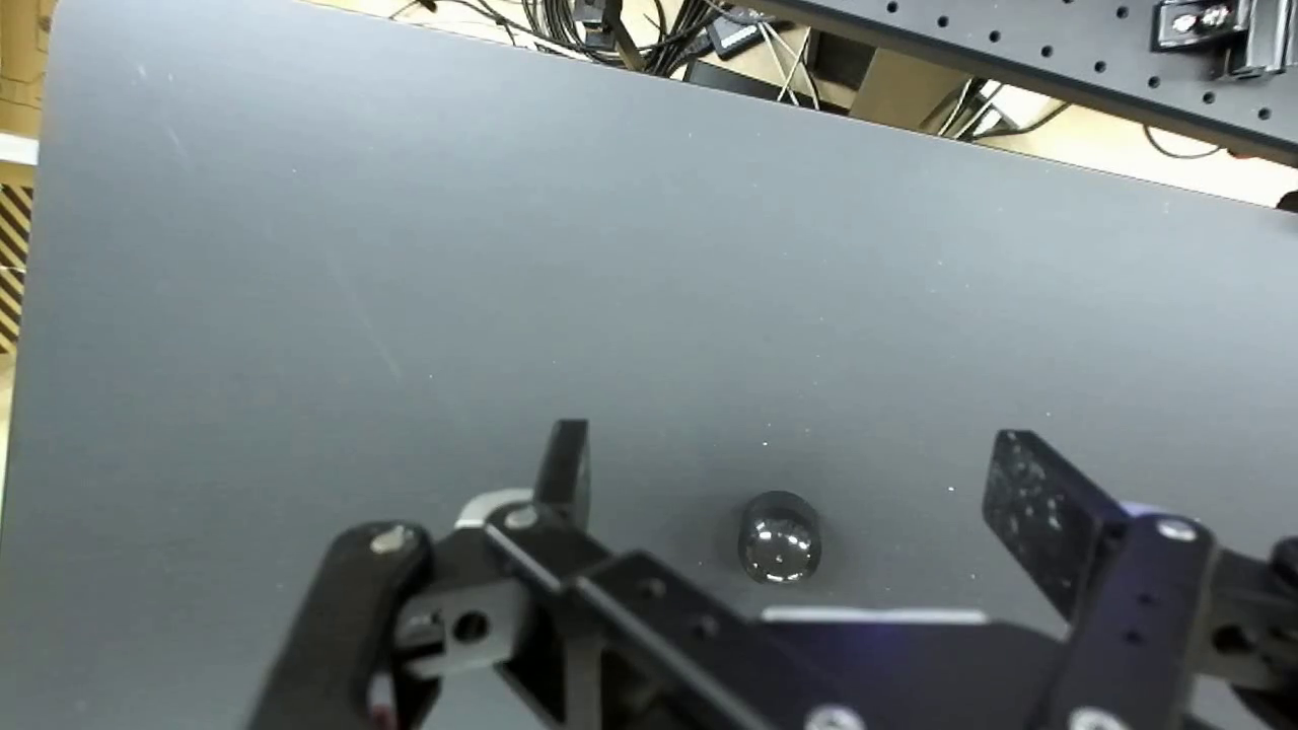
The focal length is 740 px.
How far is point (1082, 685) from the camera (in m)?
0.074
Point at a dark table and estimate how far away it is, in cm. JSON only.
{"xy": [305, 253], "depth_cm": 52.9}
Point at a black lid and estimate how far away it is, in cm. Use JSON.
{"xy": [779, 540], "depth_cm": 45.6}
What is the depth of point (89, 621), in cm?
59.9
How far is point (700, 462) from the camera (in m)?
0.502
